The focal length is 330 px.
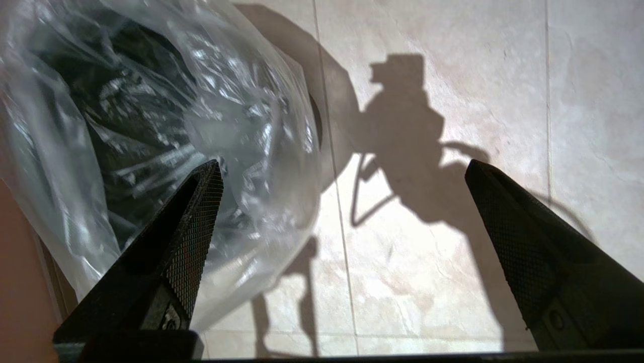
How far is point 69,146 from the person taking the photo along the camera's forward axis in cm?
29.2

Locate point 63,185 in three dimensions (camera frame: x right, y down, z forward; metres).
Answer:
(-0.231, 0.002, 0.287)

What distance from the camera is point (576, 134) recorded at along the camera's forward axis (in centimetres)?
42.8

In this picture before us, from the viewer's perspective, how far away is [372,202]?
51.5 centimetres

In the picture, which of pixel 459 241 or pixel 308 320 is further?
pixel 308 320

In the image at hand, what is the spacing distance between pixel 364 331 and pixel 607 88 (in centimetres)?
49.8

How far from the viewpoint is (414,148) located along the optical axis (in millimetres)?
484

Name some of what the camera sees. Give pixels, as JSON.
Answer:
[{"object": "new bag", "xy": [251, 125]}]

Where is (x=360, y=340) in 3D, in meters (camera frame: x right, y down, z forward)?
(0.066, 0.272, 0.564)

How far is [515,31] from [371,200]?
30.2 centimetres

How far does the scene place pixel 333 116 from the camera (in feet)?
1.652

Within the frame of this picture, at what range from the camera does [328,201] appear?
53.1cm

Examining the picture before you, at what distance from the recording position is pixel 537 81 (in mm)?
428

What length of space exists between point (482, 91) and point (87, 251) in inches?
19.58

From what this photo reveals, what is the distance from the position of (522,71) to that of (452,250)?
27.0cm

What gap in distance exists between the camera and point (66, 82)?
302 mm

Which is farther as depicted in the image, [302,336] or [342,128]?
[302,336]
